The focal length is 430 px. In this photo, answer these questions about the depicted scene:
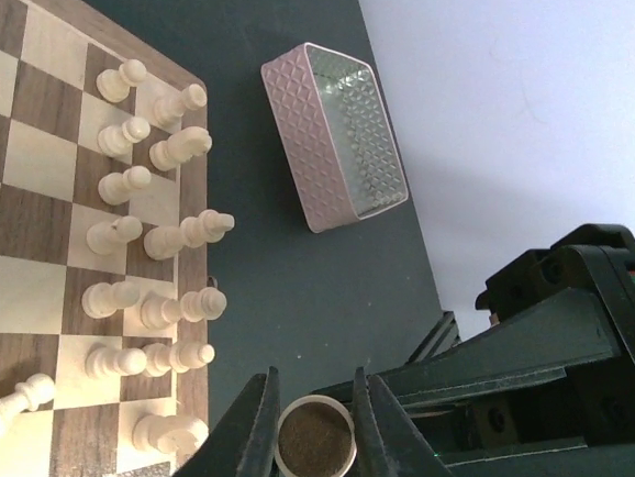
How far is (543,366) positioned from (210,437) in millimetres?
82

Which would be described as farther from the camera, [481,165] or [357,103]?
[481,165]

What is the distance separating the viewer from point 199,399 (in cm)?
23.7

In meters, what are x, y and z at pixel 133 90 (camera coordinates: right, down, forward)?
(-0.105, -0.084, 0.245)

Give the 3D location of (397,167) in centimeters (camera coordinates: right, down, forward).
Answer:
(9.9, -8.8, 53.9)

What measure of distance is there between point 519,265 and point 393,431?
0.357 ft

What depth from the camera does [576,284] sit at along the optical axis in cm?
11.9

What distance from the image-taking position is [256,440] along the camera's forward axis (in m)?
0.063

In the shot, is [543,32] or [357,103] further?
[543,32]

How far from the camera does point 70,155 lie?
205 millimetres

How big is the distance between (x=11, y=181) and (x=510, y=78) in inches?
26.82

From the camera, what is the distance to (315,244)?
42.5 centimetres

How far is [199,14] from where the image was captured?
351 mm

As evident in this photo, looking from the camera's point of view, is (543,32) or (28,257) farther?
(543,32)

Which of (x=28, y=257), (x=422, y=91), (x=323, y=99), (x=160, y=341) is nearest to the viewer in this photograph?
(x=28, y=257)

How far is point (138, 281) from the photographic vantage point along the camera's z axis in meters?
0.222

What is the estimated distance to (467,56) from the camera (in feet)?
2.258

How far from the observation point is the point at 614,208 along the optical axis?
0.623 m

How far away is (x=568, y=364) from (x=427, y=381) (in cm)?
3.5

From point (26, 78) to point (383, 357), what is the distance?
1.390 ft

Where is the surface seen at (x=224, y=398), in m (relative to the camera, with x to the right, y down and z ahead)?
(-0.062, 0.106, 0.283)

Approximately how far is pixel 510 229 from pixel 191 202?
578mm

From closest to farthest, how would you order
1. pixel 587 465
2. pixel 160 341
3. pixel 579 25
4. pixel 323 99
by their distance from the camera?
1. pixel 587 465
2. pixel 160 341
3. pixel 323 99
4. pixel 579 25
